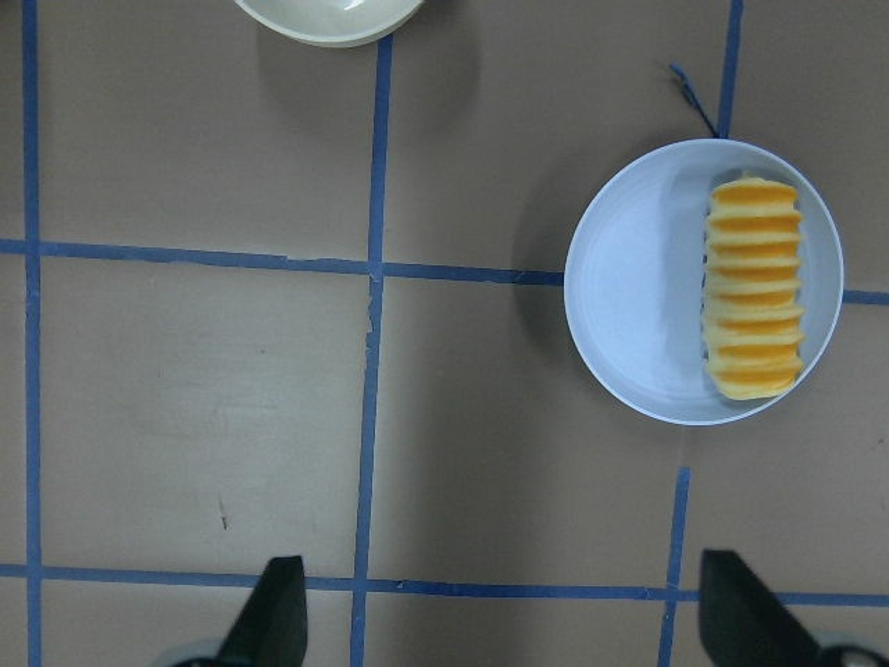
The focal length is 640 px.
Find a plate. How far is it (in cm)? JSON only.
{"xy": [634, 267], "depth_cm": 47.5}
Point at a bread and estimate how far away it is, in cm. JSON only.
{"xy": [752, 316], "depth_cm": 44.0}
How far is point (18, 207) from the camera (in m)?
0.45
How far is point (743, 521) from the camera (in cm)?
50.1
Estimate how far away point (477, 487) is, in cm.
48.7
